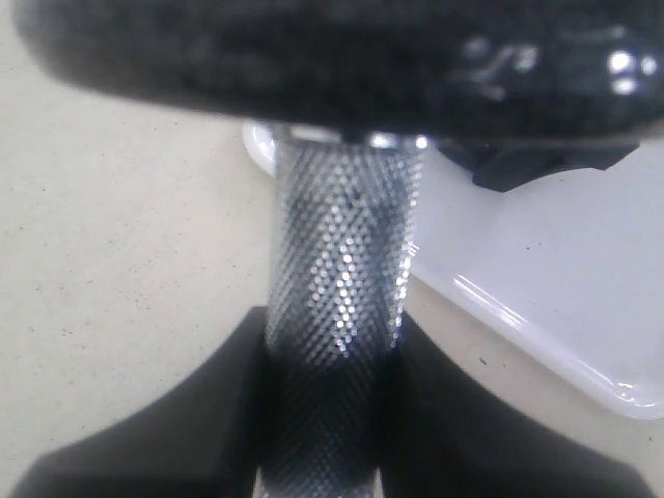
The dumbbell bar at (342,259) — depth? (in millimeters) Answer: 89 mm
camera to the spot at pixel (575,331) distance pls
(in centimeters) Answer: 25.8 cm
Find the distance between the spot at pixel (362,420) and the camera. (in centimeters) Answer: 9.9 cm
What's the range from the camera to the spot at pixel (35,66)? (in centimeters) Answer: 32.2 cm
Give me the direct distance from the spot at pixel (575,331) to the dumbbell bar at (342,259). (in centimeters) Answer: 21.3 cm
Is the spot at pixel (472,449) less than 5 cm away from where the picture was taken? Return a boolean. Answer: False
